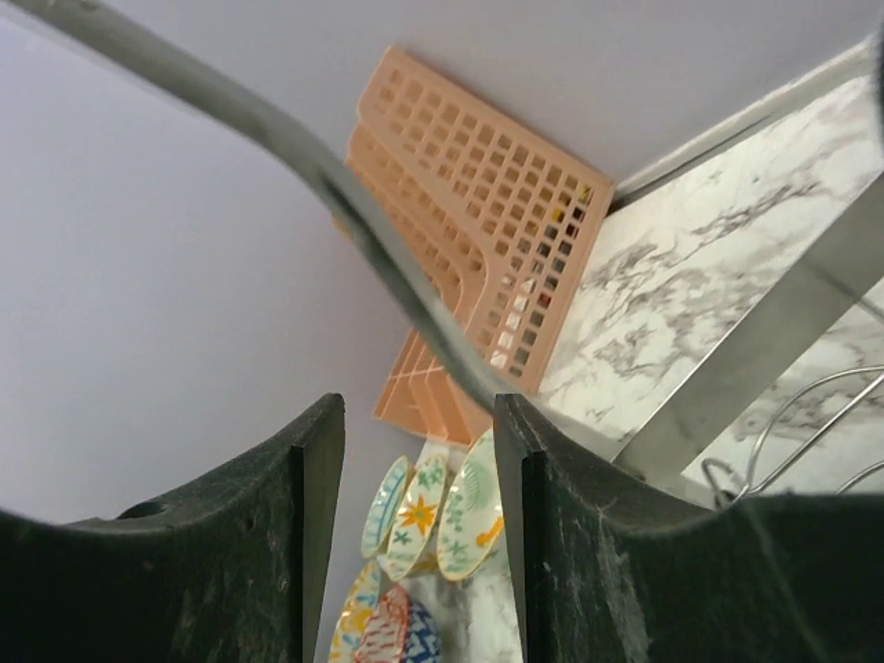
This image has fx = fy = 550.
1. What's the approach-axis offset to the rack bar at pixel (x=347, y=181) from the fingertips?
8.2 centimetres
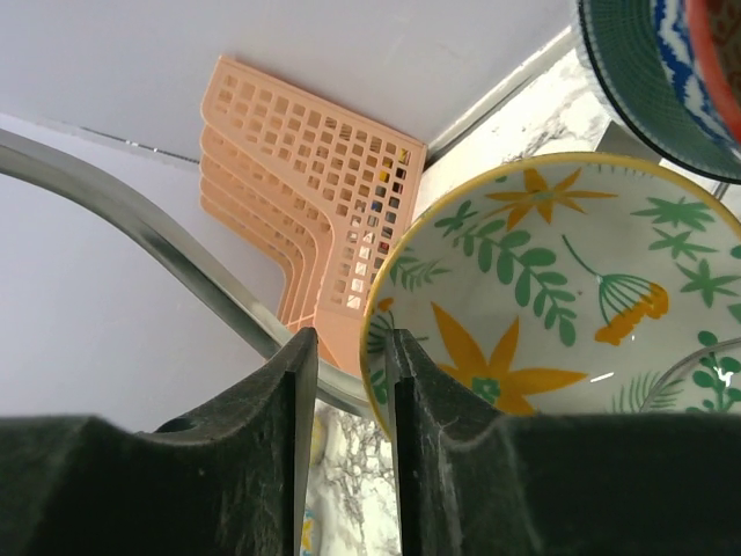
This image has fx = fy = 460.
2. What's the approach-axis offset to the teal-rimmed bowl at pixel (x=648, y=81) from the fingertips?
2.6 centimetres
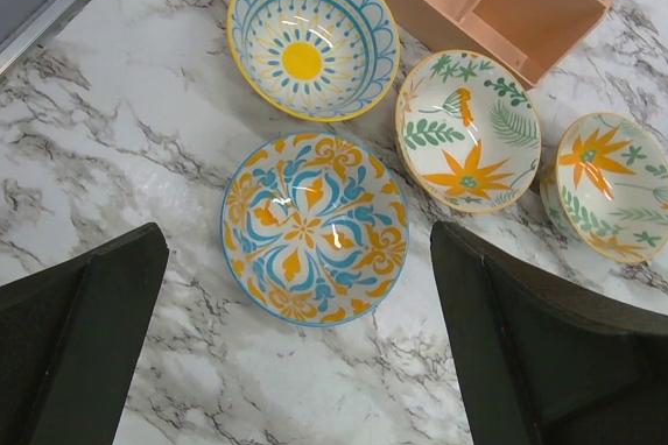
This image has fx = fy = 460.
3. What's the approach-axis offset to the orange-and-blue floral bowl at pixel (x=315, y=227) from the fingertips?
10.1 centimetres
